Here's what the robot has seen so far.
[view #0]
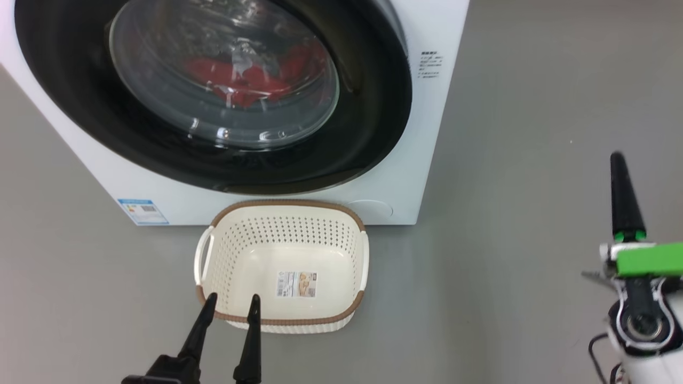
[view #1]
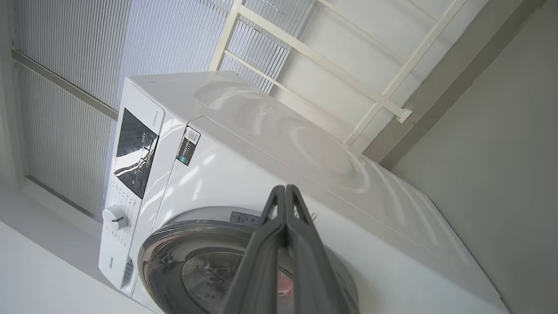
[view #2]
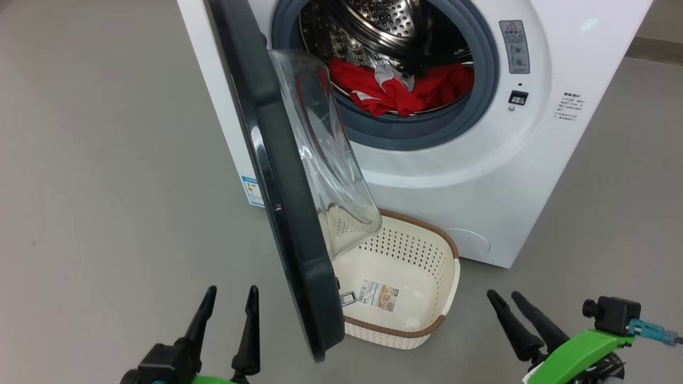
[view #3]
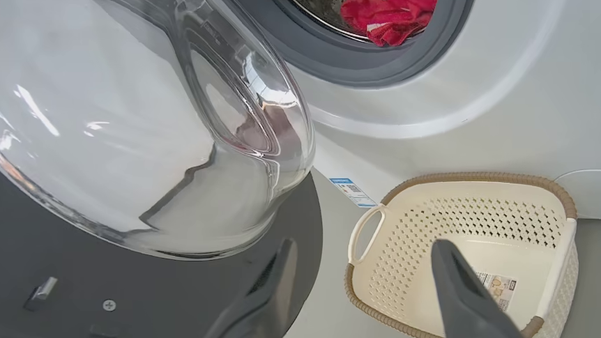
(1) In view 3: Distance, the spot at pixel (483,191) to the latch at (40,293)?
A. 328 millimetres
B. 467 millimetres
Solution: B
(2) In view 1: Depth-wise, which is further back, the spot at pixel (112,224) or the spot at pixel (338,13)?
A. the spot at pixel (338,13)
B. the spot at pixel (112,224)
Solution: A
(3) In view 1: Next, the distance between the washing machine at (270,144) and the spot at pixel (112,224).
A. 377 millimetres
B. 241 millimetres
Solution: A
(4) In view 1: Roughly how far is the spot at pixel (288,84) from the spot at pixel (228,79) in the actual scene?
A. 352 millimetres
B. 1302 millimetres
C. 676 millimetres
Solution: C
